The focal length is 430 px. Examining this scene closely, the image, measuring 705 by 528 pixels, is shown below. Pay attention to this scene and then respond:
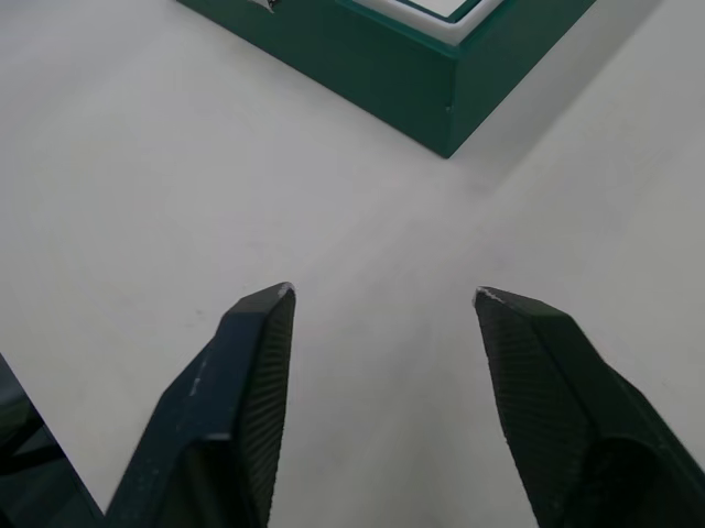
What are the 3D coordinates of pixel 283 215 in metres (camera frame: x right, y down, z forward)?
(-0.030, -0.021, 0.191)

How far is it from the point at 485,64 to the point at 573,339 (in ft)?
0.41

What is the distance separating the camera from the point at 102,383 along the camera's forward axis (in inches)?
6.69

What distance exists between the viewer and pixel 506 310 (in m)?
0.09

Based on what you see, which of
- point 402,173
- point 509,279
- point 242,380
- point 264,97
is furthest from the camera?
point 264,97

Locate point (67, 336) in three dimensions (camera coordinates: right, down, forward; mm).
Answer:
(-121, 31, 181)

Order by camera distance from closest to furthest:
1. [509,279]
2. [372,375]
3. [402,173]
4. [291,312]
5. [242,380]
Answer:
[242,380], [291,312], [372,375], [509,279], [402,173]

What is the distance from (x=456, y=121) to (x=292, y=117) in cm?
8.6

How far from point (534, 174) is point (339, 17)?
10.3 cm

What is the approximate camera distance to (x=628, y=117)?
18.3cm

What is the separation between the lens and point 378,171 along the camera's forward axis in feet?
0.64

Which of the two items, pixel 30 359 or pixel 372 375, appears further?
pixel 30 359

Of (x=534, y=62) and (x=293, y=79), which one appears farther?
(x=293, y=79)

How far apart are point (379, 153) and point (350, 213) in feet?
0.11

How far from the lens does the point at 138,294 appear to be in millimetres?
184

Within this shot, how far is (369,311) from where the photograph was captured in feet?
0.53

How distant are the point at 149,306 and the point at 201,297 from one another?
0.077 ft

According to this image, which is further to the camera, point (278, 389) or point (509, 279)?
point (509, 279)

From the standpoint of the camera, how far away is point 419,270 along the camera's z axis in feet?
0.55

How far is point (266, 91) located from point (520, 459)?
0.21 metres

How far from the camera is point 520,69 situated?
191 mm

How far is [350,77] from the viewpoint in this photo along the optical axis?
0.20 m

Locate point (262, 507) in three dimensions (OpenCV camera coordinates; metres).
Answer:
(-0.015, 0.040, 0.069)
